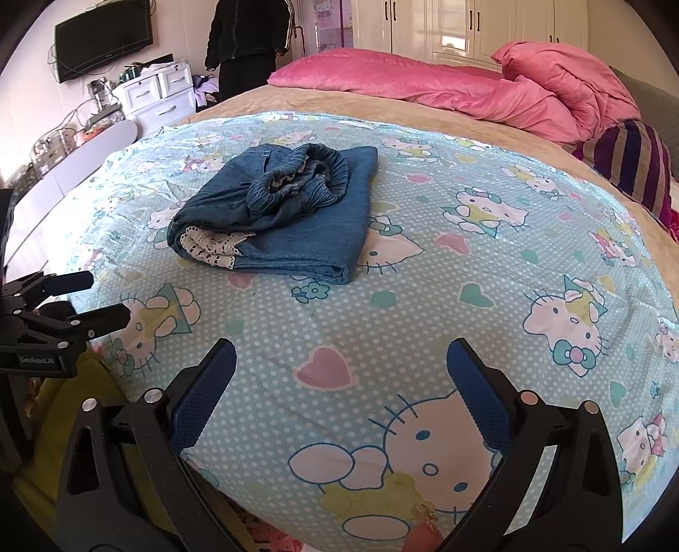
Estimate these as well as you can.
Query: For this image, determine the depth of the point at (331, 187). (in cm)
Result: around 27.1 cm
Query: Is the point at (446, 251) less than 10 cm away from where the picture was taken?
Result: no
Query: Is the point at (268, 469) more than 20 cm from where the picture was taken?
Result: no
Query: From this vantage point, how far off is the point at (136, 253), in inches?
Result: around 9.9 in
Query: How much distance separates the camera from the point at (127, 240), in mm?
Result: around 273 mm
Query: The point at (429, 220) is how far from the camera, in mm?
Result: around 257 mm
